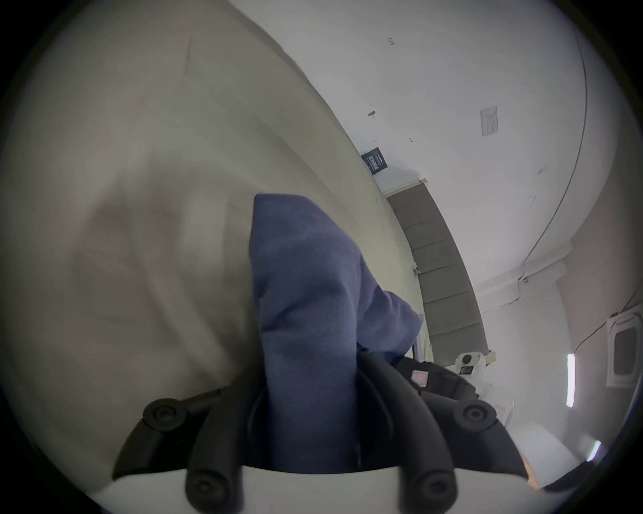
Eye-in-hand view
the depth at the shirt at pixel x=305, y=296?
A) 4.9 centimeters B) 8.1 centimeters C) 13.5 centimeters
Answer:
B
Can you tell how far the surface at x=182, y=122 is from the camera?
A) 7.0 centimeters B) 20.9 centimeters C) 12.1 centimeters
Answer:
A
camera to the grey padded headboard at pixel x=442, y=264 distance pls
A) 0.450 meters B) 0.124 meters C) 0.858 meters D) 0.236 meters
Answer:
C
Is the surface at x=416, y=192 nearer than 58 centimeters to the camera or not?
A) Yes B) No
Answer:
B
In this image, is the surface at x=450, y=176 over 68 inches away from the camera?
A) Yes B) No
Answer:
B
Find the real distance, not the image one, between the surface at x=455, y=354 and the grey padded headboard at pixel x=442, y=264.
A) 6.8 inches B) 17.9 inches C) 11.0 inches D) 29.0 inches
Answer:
B
